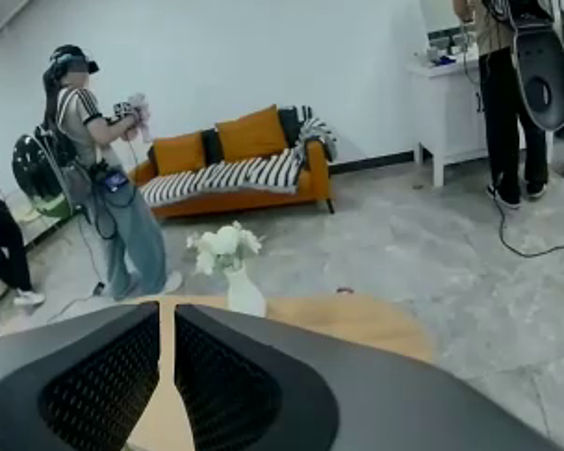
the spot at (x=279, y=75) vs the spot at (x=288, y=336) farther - The spot at (x=279, y=75).
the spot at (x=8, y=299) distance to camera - 1.63 meters.
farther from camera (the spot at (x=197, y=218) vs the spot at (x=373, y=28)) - The spot at (x=197, y=218).
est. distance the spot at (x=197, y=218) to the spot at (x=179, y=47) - 1.50 meters.
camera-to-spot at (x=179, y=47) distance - 1.95 meters.
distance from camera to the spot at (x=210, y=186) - 1.96 meters.
